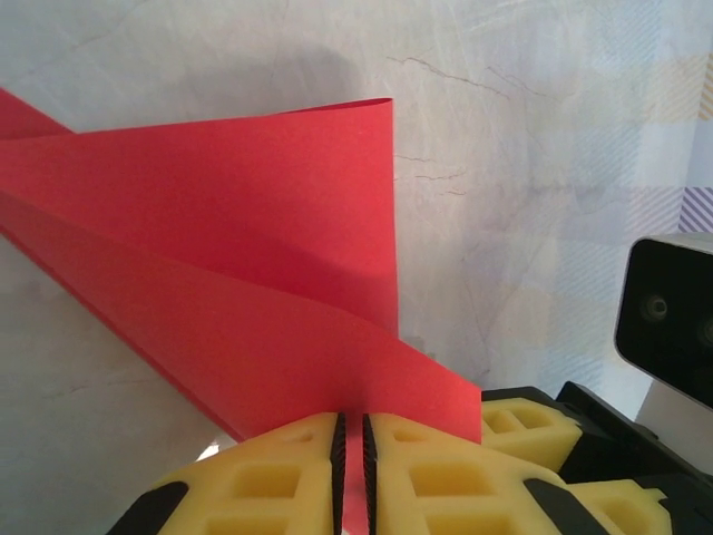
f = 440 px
I want to touch the red paper located at (228,244). How should I move, in my own frame? Give it in inches.
Answer: left by 0.9 inches / up by 1.7 inches / forward by 0.1 inches
